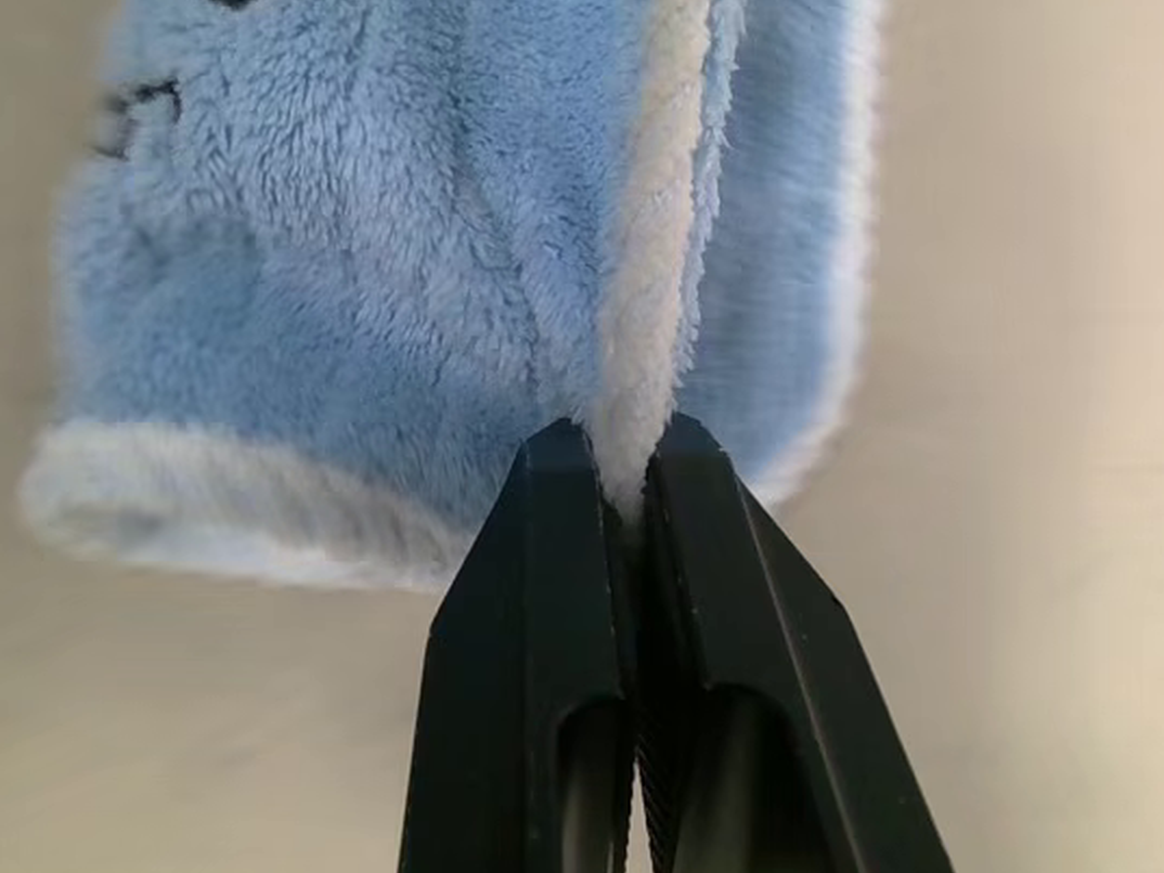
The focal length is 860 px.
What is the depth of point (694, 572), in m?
0.066
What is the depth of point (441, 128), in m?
0.100
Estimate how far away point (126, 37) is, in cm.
10.1
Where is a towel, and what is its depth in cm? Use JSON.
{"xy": [477, 154], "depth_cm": 10.1}
